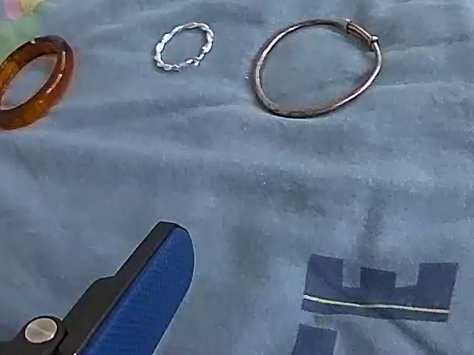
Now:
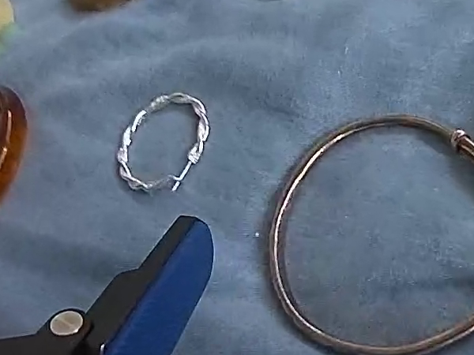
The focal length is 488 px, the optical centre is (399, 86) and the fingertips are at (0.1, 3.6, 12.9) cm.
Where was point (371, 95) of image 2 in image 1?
[303, 11]
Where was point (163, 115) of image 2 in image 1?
[182, 34]
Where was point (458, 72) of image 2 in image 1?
out of view
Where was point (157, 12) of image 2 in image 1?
out of view
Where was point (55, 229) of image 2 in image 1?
[113, 98]
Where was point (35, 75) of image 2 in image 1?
[77, 27]
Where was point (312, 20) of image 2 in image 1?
out of view
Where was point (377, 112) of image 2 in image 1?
[306, 18]
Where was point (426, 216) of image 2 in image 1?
[333, 57]
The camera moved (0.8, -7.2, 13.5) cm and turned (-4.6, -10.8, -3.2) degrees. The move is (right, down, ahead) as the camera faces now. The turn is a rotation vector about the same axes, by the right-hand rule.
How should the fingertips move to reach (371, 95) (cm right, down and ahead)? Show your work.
In image 1: (303, 11)
Lens distortion: small
Corrected for the turn = (303, 11) rotated by (4.6, 10.8, 3.2) degrees = (401, -31)
Parallax in y = -31 - 95 = -126 px
Pixels from centre = -31 - 86 = -117 px
Depth = (focal length * move down - pixels from centre * move ahead) / parallax = (488 * (-7.2) - (-117) * 13.5) / (-126) = (-3513.6 - (-1579.5)) / (-126) = -1934.1 / (-126) = 15.3 cm
Right of the camera = (x - centre x) * depth / focal length = (371 - 399) * 15.3 / 488 = -0.9 cm
Down from the camera = (y - centre y) * depth / focal length = (95 - 86) * 15.3 / 488 = 0.3 cm
From the fingertips = (right, down, depth) - fingertips = (-0.9, 0.3, 15.3) - (0.1, 3.6, 12.9) = (-1.0, -3.3, 2.4) cm
Between the fingers? no
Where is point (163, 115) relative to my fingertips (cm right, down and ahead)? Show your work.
In image 1: (182, 34)
Lens distortion: too large to triangulate
Depth by eye ~ 16.0 cm
Right of the camera ~ -8.5 cm
Down from the camera ~ 1.0 cm
From the fingertips = (right, down, depth) - fingertips = (-8.5, 1.0, 16.0) - (0.1, 3.6, 12.9) = (-8.6, -2.6, 3.1) cm
Between the fingers? no
